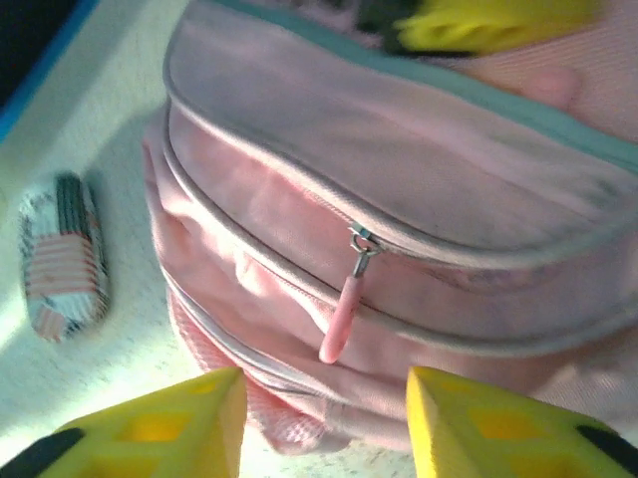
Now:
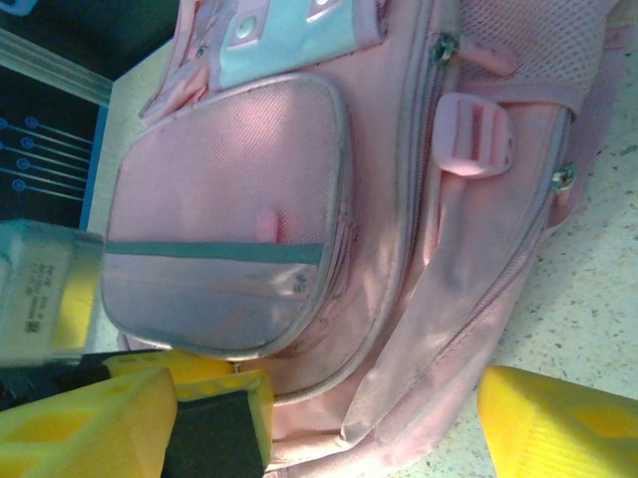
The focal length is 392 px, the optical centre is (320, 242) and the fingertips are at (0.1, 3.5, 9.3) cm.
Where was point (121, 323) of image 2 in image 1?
[186, 98]
